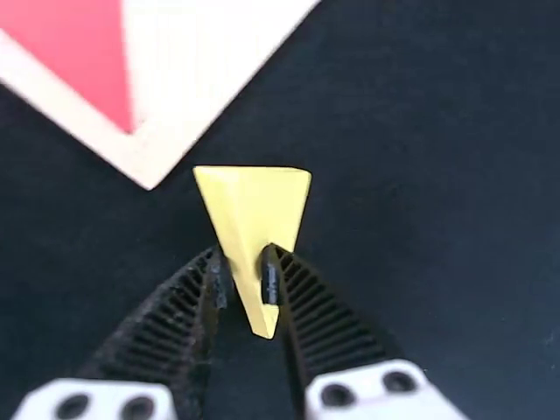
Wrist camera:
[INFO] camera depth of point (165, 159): 12.9 centimetres
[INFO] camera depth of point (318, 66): 13.7 centimetres
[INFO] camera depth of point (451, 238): 18.5 centimetres
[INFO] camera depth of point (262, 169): 12.9 centimetres
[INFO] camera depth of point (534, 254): 20.9 centimetres
